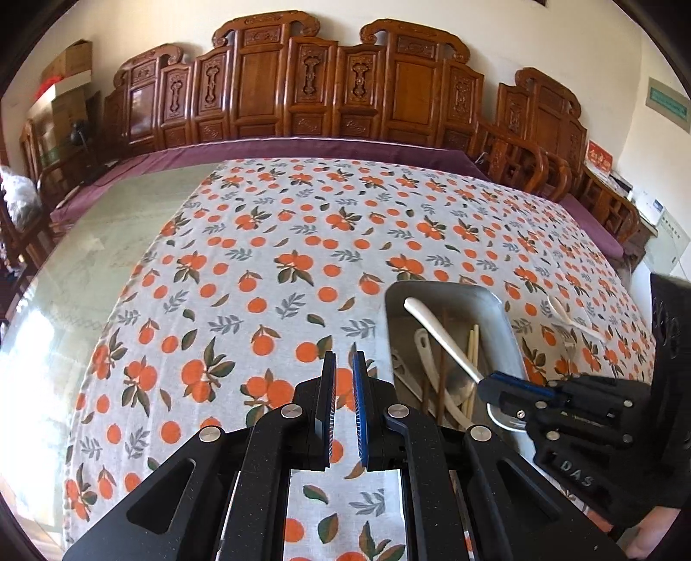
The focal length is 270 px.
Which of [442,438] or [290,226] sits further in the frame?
[290,226]

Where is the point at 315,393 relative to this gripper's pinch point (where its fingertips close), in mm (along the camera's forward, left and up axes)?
(-38, 11, -2)

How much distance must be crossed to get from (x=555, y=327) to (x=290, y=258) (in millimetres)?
373

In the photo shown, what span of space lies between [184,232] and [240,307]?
193mm

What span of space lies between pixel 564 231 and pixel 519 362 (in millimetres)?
540

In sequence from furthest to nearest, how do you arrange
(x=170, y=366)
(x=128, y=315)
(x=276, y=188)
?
(x=276, y=188) > (x=128, y=315) > (x=170, y=366)

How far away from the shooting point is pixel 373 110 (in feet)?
3.23

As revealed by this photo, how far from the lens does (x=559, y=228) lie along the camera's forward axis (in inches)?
19.29

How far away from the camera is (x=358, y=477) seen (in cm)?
17.0

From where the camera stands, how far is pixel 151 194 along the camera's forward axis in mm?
441

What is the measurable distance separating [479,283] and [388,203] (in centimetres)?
21.0

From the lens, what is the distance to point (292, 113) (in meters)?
0.99

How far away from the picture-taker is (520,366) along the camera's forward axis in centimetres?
18.7

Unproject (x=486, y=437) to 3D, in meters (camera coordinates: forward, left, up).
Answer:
(0.062, -0.042, -0.043)

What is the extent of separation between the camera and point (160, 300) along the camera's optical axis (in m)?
0.26

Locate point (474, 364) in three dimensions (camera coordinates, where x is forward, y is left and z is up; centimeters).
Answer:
(23.4, -12.7, -6.9)

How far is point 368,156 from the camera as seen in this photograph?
893 mm

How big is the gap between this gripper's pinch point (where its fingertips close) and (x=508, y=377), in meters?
0.11

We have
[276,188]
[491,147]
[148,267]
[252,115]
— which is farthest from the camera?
[252,115]

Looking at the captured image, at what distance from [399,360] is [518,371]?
0.369 ft

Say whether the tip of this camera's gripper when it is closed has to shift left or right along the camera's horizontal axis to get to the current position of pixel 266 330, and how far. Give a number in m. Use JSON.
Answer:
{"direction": "left", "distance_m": 0.078}

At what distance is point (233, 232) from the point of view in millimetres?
354

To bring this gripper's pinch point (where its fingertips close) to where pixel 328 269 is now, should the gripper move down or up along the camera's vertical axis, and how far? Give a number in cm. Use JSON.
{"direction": "up", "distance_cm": 6.4}

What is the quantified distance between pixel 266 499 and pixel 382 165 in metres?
0.62

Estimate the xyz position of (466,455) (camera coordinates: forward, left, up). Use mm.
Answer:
(61, -35, -47)

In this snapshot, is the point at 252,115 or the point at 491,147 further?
the point at 252,115

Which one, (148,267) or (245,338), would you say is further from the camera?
(148,267)
